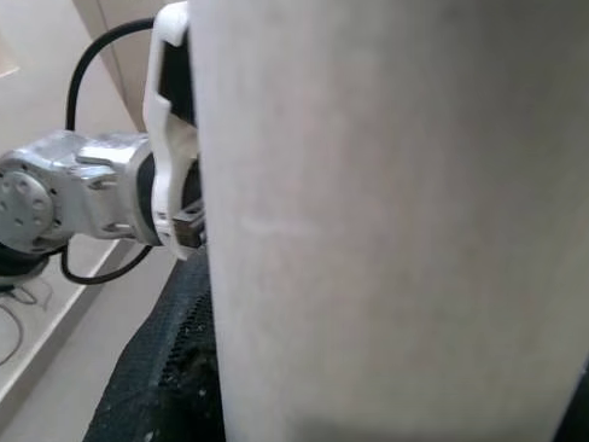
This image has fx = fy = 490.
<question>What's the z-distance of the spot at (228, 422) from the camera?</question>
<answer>6.5 centimetres.</answer>
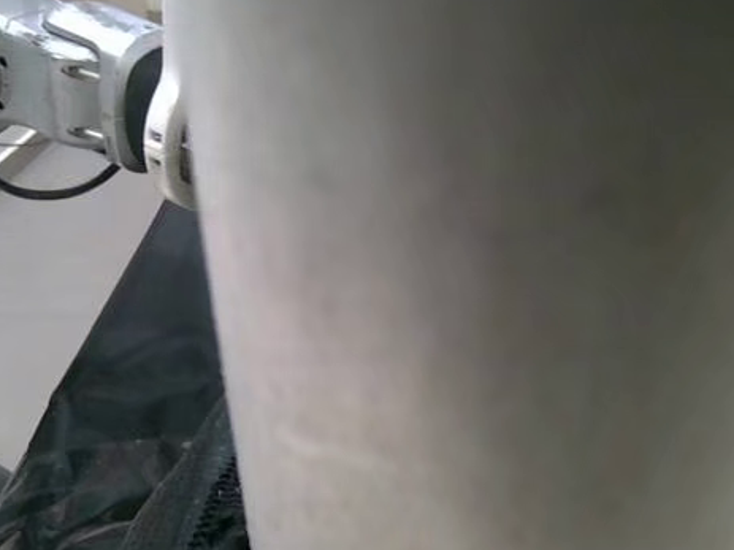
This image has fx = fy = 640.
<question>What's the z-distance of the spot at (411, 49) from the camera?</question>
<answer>4.2 centimetres.</answer>
